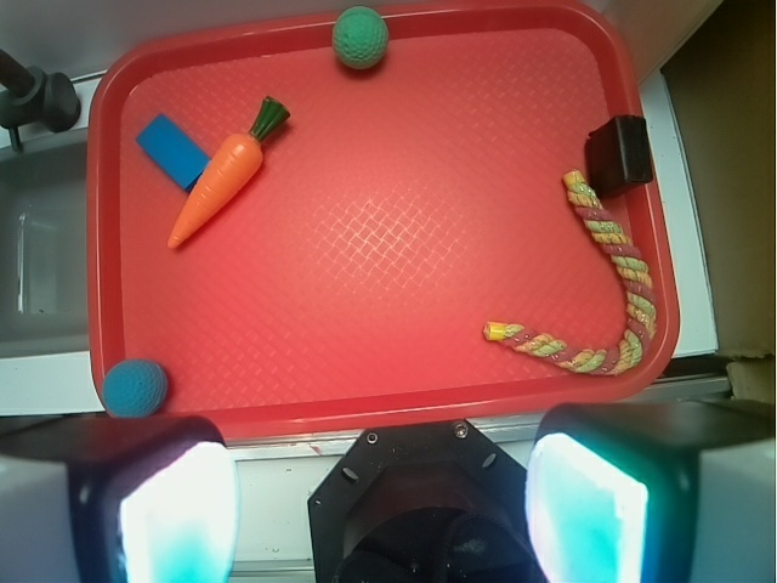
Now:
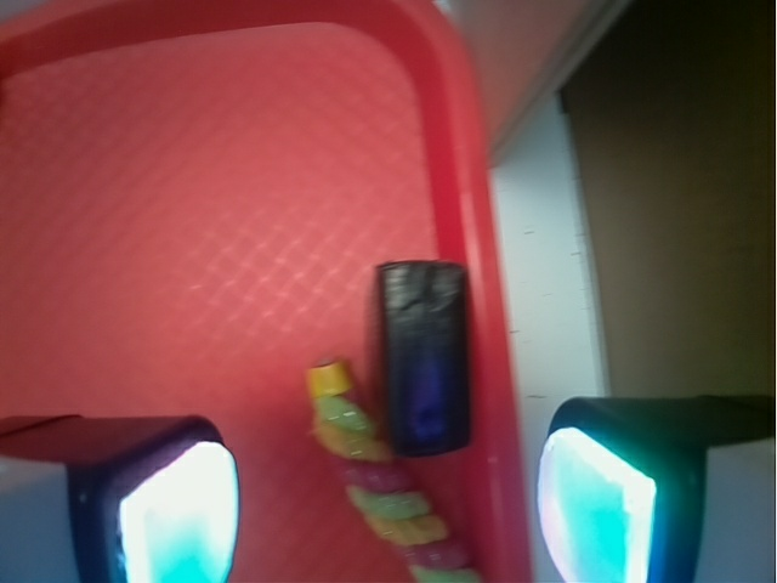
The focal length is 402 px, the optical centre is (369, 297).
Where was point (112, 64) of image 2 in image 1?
[486, 43]
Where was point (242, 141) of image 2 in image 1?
[549, 87]
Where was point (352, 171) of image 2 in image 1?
[599, 108]
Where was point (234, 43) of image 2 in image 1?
[545, 42]
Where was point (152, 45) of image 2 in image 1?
[505, 37]
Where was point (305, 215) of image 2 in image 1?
[577, 124]
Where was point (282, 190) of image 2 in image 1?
[567, 112]
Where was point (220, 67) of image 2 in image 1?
[538, 52]
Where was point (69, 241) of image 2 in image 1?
[466, 121]
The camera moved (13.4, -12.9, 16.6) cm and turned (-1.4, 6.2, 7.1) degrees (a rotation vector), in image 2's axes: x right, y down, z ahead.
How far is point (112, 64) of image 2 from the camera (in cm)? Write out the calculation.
Match in image 1: (486, 43)
Lens distortion: too large to triangulate
Estimated depth ~ 14.6 cm
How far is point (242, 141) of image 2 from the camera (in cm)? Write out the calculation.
Match in image 1: (549, 87)
Lens distortion: small
Corrected for the turn = (549, 87) rotated by (1.4, -6.2, -7.1) degrees = (474, 65)
Disparity in x = 474 - 242 = 232 px
Pixels from centre = 474 - 369 = 105 px
Depth = (focal length * move right - pixels from centre * move ahead) / disparity = (402 * 13.4 - 105 * 16.6) / 232 = (5386.8 - 1743) / 232 = 3643.8 / 232 = 15.7 cm
